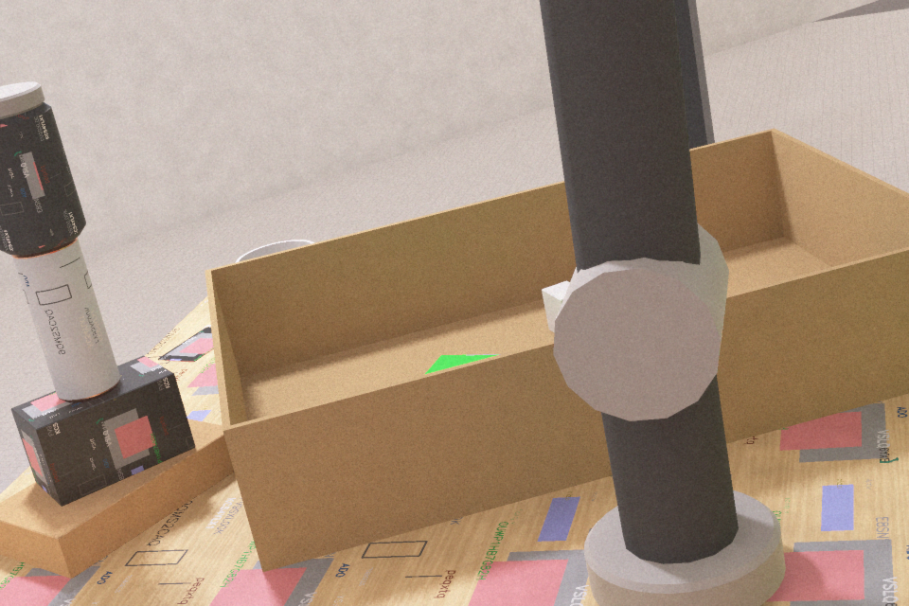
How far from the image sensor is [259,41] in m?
4.56

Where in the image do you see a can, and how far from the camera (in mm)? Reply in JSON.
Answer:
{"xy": [68, 322], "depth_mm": 1134}

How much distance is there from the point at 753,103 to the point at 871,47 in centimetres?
67.7

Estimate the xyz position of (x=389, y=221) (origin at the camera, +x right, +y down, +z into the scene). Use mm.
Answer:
(-191, -242, 4185)

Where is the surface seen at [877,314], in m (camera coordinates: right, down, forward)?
(0.328, 0.009, 1.101)

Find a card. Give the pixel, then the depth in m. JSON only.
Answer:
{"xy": [191, 347], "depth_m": 1.547}

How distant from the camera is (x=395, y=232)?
55.75 inches

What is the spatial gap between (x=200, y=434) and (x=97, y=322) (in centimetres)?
14.5

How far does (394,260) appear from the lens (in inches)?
56.11

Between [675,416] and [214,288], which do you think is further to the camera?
[214,288]

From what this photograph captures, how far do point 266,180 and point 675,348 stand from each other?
12.953 feet

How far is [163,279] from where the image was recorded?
160.76 inches

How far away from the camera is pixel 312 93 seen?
184.44 inches

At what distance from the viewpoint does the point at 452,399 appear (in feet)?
3.45

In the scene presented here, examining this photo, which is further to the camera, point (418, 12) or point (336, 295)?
point (418, 12)

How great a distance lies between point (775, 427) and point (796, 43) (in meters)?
4.43

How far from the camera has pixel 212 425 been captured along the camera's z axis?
124.6cm

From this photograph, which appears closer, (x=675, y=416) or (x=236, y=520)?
(x=675, y=416)

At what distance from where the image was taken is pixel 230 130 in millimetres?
4584
